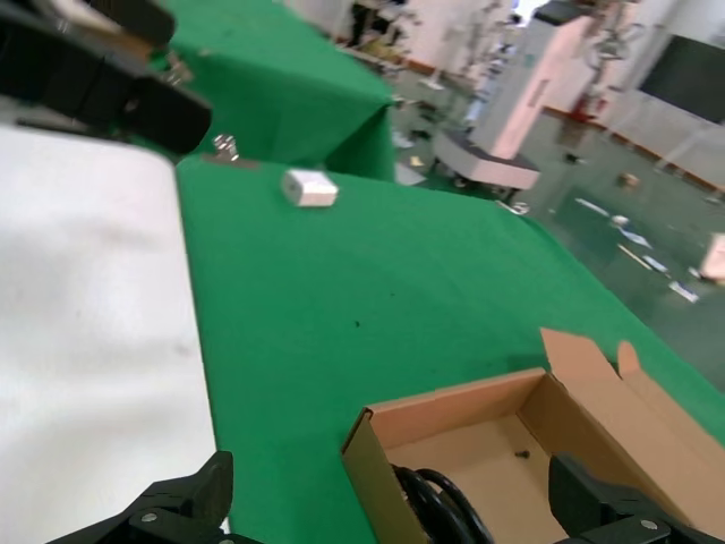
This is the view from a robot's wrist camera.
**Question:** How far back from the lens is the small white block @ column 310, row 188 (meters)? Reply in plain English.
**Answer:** I'd estimate 0.542 meters.

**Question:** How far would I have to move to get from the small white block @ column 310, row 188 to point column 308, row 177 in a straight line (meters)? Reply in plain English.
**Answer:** Estimated: 0.024 meters.

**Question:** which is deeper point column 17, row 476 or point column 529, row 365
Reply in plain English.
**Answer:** Point column 529, row 365 is more distant.

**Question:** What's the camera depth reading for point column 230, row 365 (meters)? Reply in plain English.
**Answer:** Maybe 0.322 meters.

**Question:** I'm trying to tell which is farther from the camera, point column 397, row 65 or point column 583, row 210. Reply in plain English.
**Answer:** That's point column 397, row 65.

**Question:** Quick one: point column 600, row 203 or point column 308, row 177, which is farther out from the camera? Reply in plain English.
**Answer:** I think point column 600, row 203.

